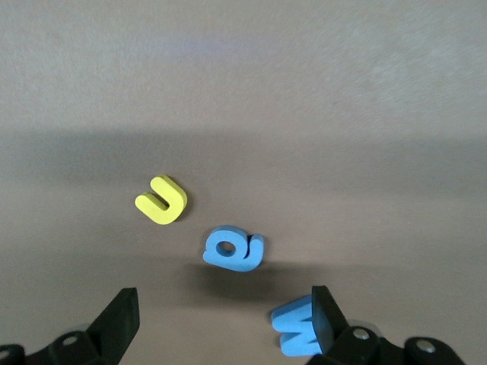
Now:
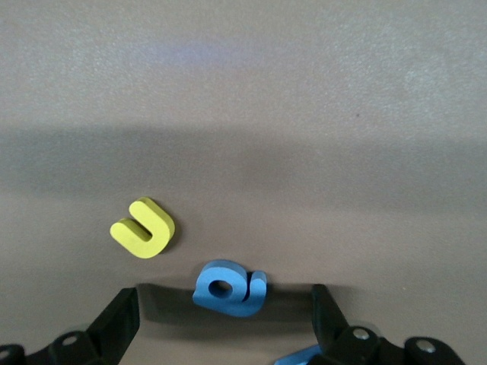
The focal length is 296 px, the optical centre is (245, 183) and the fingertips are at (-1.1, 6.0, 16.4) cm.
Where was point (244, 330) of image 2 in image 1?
[246, 284]
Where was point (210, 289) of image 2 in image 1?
[218, 249]
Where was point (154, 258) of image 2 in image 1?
[171, 224]
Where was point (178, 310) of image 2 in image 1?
[191, 268]
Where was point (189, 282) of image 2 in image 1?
[200, 244]
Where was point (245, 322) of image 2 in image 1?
[246, 275]
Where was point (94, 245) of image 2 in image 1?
[121, 216]
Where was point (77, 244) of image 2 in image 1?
[107, 215]
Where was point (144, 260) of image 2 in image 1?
[162, 226]
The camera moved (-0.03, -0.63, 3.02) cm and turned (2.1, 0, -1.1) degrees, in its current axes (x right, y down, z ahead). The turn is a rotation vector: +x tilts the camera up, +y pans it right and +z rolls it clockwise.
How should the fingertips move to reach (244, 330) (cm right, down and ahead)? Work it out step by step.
In image 1: (246, 284)
Lens distortion: small
With the camera's turn undone = (246, 284) rotated by (-2.1, 0, 1.1) degrees = (244, 296)
Shift in y = 296 - 330 = -34 px
Pixels from centre = 296 - 183 = 113 px
Depth = (focal length · move down - pixels from centre · move ahead) / shift = (296 · (-0.63) - 113 · 3.02) / (-34) = (-186.48 - 341.26) / (-34) = -527.74 / (-34) = 15.5 cm
Right of the camera = (x - centre x) · depth / focal length = (244 - 245) · 15.5 / 296 = -0.1 cm
Down from the camera = (y - centre y) · depth / focal length = (330 - 183) · 15.5 / 296 = 7.7 cm
From the fingertips = (right, down, depth) - fingertips = (-0.1, 7.7, 15.5) - (-1.1, 6.0, 16.4) = (1.0, 1.7, -0.9) cm
Between the fingers? maybe
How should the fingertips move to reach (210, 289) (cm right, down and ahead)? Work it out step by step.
In image 1: (218, 249)
Lens distortion: small
With the camera's turn undone = (218, 249) rotated by (-2.1, 0, 1.1) degrees = (216, 260)
Shift in y = 260 - 289 = -29 px
Pixels from centre = 260 - 183 = 77 px
Depth = (focal length · move down - pixels from centre · move ahead) / shift = (296 · (-0.63) - 77 · 3.02) / (-29) = (-186.48 - 232.54) / (-29) = -419.02 / (-29) = 14.4 cm
Right of the camera = (x - centre x) · depth / focal length = (210 - 245) · 14.4 / 296 = -1.7 cm
Down from the camera = (y - centre y) · depth / focal length = (289 - 183) · 14.4 / 296 = 5.2 cm
From the fingertips = (right, down, depth) - fingertips = (-1.7, 5.2, 14.4) - (-1.1, 6.0, 16.4) = (-0.6, -0.8, -2.0) cm
Between the fingers? yes
